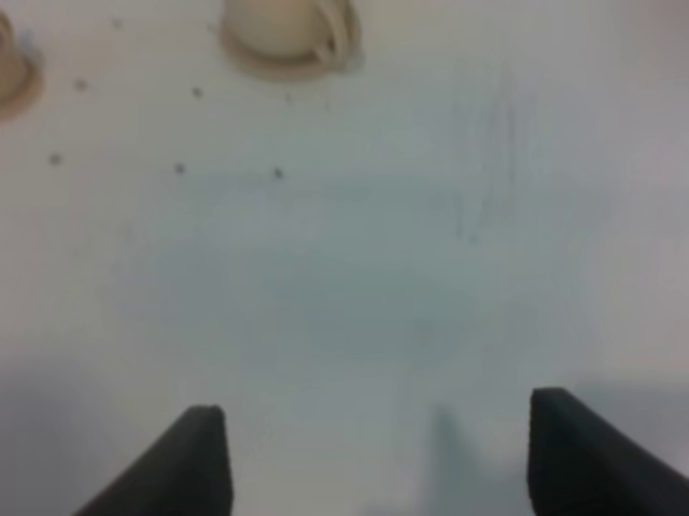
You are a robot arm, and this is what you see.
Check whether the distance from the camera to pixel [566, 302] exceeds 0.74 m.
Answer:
No
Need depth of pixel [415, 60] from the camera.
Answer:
Approximately 0.481 m
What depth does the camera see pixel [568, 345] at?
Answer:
Approximately 0.371 m
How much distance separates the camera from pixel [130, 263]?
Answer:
Approximately 0.407 m
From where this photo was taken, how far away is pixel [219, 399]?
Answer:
Approximately 0.359 m
